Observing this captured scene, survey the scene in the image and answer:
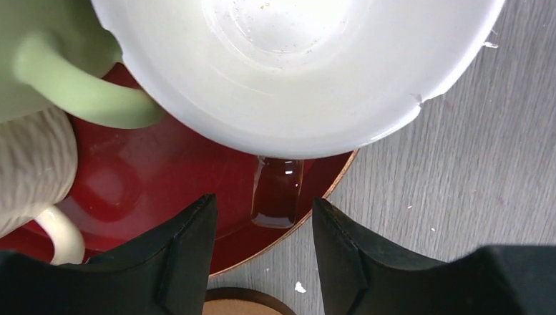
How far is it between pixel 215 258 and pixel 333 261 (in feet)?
0.355

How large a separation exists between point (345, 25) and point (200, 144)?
0.340 feet

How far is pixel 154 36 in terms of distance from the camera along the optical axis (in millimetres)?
90

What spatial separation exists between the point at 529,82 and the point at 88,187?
266mm

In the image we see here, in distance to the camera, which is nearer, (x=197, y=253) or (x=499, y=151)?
(x=197, y=253)

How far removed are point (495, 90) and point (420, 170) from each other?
0.058 m

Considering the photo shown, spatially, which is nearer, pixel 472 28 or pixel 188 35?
pixel 472 28

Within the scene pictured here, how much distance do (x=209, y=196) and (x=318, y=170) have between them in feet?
0.201

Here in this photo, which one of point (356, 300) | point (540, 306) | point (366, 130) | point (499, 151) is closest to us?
point (540, 306)

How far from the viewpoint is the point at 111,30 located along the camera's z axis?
8.0cm

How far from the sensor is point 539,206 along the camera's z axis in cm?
19.5

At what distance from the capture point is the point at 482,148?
184 millimetres

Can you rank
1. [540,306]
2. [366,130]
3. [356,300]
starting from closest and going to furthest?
[540,306] → [356,300] → [366,130]

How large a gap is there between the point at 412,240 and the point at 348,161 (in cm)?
8.7

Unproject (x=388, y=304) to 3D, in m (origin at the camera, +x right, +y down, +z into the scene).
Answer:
(0.020, 0.027, 0.056)

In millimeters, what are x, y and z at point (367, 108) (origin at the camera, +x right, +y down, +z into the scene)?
(28, -15, 99)

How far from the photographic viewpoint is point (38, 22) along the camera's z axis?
0.276 feet

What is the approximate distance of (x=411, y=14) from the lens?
0.103 m

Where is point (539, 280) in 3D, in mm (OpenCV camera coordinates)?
(27, 13, 33)

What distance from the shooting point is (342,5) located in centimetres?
12.5

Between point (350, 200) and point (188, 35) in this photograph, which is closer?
point (188, 35)

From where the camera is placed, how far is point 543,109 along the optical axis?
176 millimetres

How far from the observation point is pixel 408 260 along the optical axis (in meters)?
0.071
